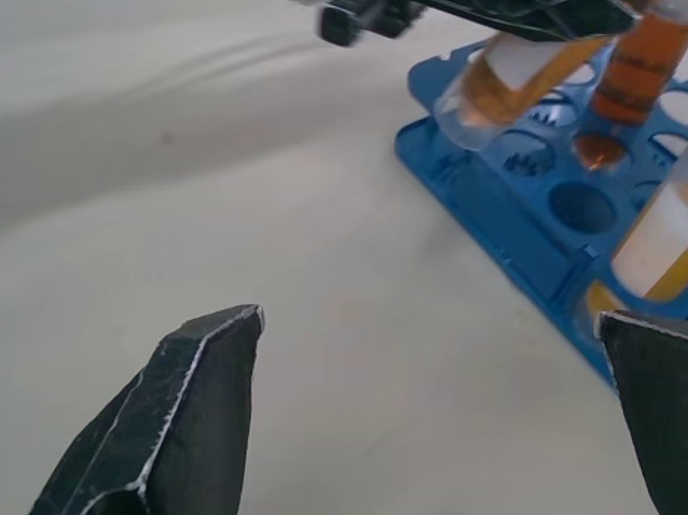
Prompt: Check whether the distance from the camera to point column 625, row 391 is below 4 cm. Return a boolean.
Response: False

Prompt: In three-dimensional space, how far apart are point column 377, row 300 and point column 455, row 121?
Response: Close to 83 mm.

